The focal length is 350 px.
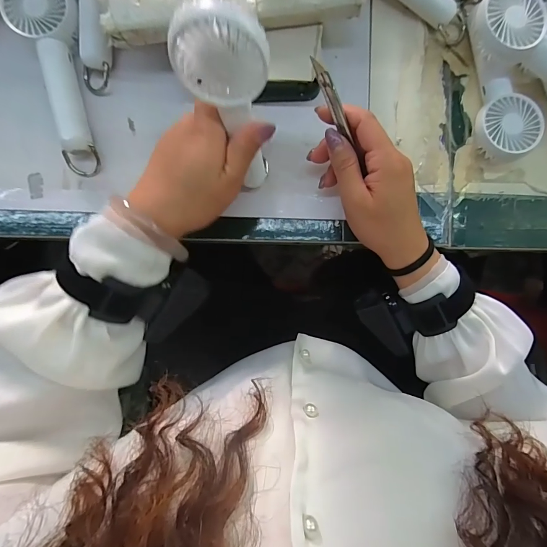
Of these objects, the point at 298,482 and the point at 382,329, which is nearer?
the point at 298,482

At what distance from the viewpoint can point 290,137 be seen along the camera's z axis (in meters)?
0.330

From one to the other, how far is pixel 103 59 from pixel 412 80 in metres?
0.284

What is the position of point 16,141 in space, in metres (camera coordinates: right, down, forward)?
(-0.229, -0.120, 0.356)

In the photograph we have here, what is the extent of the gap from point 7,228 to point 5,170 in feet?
0.174

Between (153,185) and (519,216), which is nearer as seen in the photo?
(153,185)

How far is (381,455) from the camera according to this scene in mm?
201

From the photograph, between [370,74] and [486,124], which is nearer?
[486,124]

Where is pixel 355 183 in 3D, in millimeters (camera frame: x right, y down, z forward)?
(66, -70, 265)

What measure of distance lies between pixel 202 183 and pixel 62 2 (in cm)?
22.0

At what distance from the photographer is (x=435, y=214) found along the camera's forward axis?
31.6cm

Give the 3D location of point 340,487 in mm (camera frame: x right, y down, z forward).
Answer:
(39, 121, 189)

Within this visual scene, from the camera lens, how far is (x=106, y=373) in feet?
0.939

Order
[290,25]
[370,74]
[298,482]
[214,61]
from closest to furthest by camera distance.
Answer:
[298,482], [214,61], [290,25], [370,74]

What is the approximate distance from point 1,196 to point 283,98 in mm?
272

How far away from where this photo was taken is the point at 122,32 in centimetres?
30.2

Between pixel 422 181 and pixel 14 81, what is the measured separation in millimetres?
387

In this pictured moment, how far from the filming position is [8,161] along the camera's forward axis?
354mm

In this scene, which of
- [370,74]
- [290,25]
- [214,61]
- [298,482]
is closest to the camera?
[298,482]

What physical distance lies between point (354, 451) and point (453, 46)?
0.371 meters

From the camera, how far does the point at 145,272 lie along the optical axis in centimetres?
27.5

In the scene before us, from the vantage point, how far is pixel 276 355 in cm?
30.7

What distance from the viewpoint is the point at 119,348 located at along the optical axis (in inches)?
11.44
